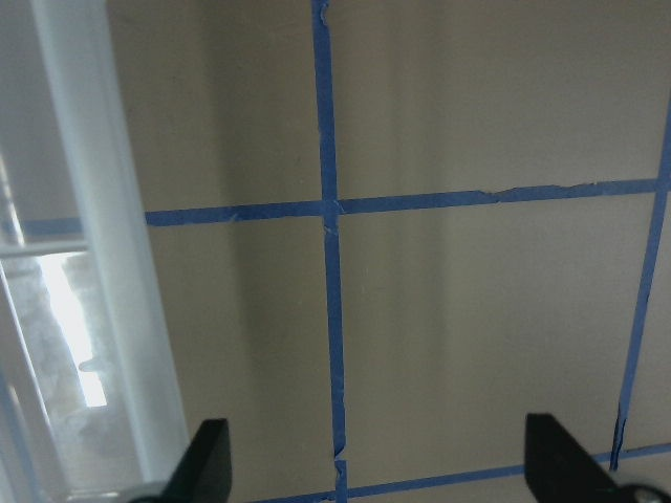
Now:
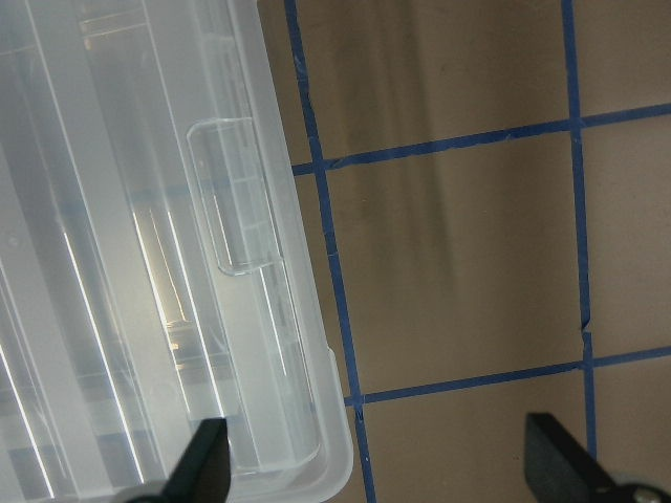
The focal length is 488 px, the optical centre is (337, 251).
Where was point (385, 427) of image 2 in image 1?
out of view
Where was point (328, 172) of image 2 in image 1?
out of view
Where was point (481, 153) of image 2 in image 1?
[196, 236]
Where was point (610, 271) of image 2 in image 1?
[372, 392]
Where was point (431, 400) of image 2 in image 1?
out of view
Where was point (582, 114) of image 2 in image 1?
[339, 196]
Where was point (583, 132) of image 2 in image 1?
[340, 220]
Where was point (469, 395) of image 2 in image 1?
out of view
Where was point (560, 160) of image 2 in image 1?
[308, 254]
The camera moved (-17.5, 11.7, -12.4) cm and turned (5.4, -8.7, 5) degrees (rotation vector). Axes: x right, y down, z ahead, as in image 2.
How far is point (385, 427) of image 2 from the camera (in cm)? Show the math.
Match in image 1: out of view, so can't triangulate
Depth ≈ 50.7 cm
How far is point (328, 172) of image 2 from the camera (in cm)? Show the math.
Match in image 1: out of view, so can't triangulate
Depth ≈ 45.0 cm
